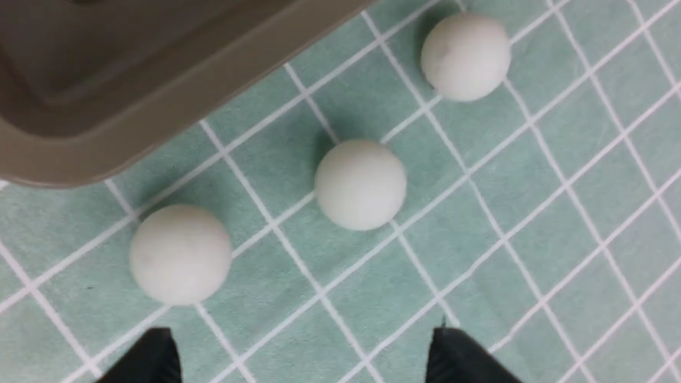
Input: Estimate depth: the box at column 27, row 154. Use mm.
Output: The box at column 27, row 154 sits about 186 millimeters away.
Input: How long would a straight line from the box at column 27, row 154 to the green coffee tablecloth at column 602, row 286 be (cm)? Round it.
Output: About 30 centimeters apart.
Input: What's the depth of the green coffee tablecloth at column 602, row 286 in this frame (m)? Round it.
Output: Maybe 0.38 meters.
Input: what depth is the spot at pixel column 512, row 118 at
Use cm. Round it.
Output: 36 centimeters.
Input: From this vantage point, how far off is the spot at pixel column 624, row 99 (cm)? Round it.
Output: It's about 40 centimeters away.
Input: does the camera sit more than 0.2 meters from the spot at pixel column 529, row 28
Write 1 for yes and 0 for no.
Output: 1
